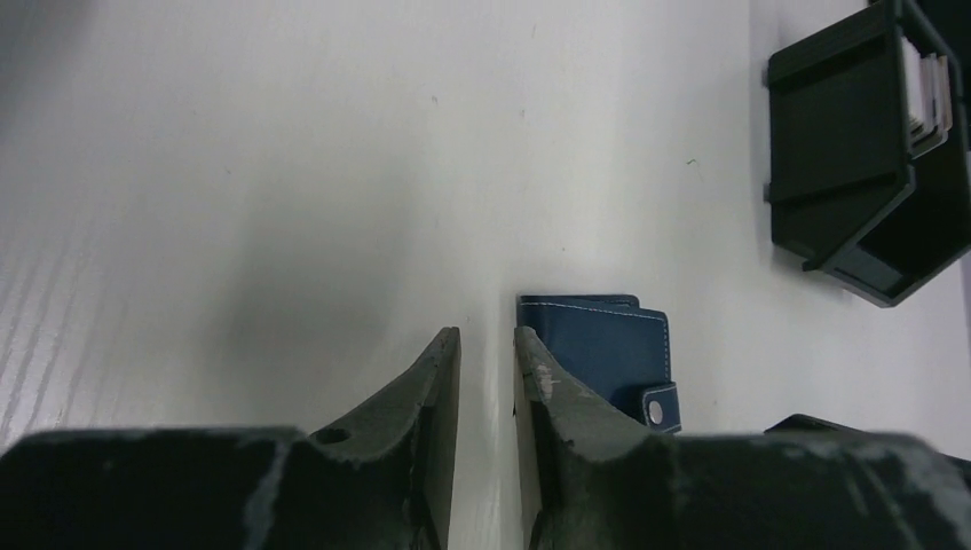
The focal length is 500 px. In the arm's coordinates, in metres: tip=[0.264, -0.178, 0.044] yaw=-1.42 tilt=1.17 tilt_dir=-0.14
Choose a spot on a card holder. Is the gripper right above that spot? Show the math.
Card holder: at (595, 344)
Where the gripper would land: (430, 344)
Offset right in the image ≈ 0.068 m
Offset up in the image ≈ 0.001 m
Image right, in the arm's axes = (cos(yaw), sin(yaw)) = (cos(-1.42), sin(-1.42)) = (0.150, -0.989)
Image up, in the arm's axes = (-sin(yaw), cos(yaw)) = (0.989, 0.150)
Move = offset right × image right + offset up × image up = 0.068 × (0.150, -0.989) + 0.001 × (0.989, 0.150) = (0.011, -0.067) m
Goal = tip + move = (0.264, -0.178) + (0.011, -0.067) = (0.275, -0.245) m
Distance to move = √(0.011² + (-0.067)²) = 0.068 m
Lined up (within 0.02 m)? 0.068 ≥ 0.02, so no
